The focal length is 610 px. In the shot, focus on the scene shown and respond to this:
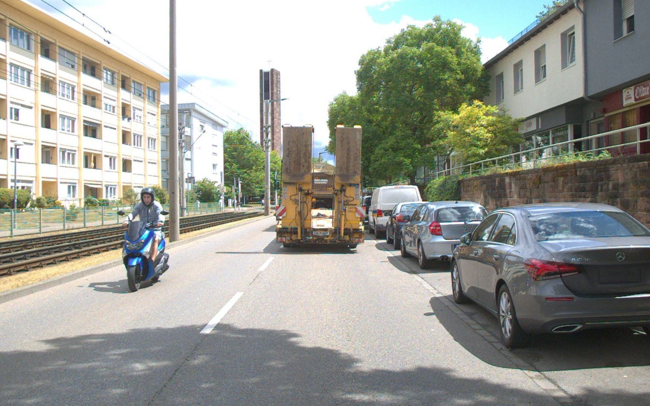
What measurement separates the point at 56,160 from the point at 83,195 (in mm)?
4740

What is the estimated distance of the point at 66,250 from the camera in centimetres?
1994

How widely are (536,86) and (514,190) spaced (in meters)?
10.6

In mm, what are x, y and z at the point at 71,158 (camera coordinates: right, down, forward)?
(-21283, -3537, 51324)

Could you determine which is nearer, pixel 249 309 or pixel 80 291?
pixel 249 309

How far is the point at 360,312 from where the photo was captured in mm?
8352

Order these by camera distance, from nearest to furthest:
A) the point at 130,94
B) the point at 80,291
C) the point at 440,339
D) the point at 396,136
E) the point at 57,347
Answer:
the point at 57,347
the point at 440,339
the point at 80,291
the point at 396,136
the point at 130,94

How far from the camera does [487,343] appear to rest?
21.8 ft

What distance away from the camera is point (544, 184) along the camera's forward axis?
42.3 ft

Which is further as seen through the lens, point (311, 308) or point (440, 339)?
point (311, 308)

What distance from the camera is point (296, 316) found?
316 inches

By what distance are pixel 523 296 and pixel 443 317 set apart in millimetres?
2252

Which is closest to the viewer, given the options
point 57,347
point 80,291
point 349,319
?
point 57,347

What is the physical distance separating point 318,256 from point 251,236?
8150 millimetres

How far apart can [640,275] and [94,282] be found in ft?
29.3

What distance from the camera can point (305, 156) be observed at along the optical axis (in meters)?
16.9

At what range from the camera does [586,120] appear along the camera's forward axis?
21.9m

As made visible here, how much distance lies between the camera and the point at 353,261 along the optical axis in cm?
1513

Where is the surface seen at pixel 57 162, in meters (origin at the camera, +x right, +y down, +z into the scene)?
(-21.30, -3.09, 48.54)

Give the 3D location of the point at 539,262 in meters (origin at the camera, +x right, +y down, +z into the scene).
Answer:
(2.04, 0.54, 5.79)

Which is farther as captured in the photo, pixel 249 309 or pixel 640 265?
pixel 249 309

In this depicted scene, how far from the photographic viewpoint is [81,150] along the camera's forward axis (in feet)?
172

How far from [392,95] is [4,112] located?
29.2 m
